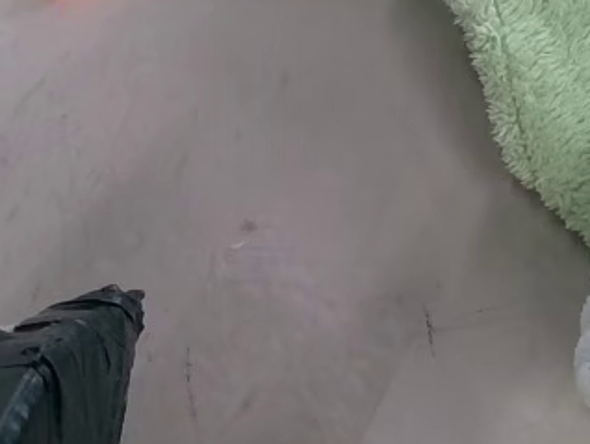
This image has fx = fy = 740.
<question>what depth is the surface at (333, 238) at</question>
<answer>151 mm</answer>
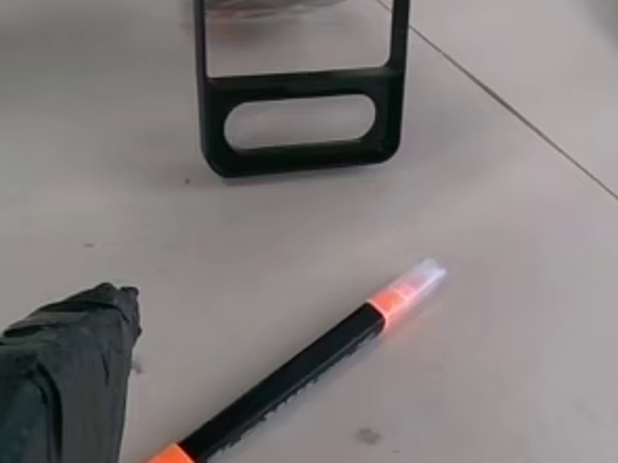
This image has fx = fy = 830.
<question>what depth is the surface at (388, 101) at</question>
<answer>322 mm</answer>
